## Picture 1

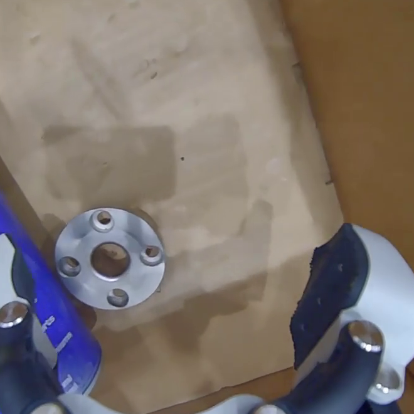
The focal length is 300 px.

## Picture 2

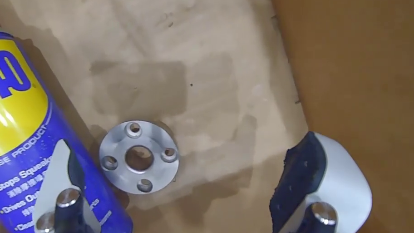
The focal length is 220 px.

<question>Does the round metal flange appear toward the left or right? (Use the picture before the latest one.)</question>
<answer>Left.</answer>
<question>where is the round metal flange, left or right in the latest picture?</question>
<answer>Left.</answer>
